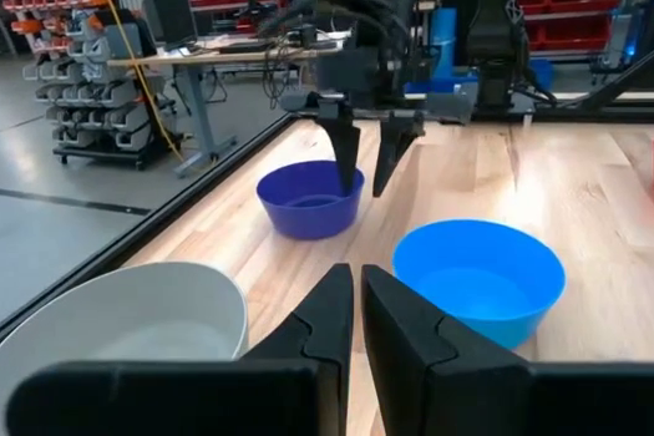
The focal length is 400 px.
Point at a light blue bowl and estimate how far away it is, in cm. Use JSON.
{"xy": [473, 263], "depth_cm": 36.0}
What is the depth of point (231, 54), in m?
2.263
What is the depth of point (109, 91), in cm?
283.6
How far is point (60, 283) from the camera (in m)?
0.386
